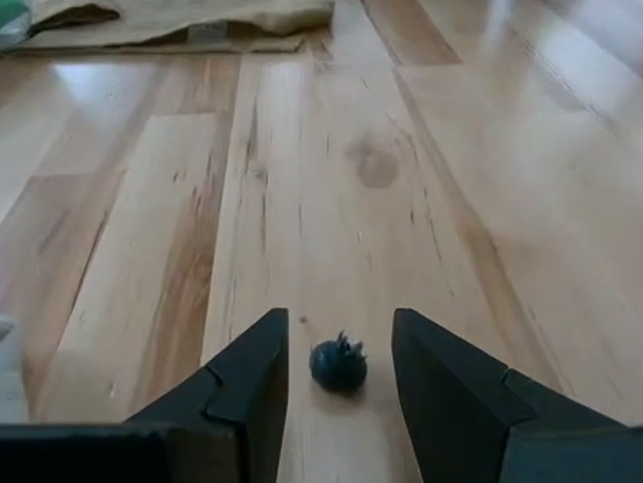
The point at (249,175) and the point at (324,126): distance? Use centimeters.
5.1 centimeters
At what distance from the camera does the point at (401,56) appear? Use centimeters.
28.4 centimeters
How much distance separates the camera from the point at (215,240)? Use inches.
6.6 inches
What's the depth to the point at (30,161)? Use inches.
8.2 inches
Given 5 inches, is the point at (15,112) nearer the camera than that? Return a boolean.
False
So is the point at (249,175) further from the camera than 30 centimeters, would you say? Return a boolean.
False
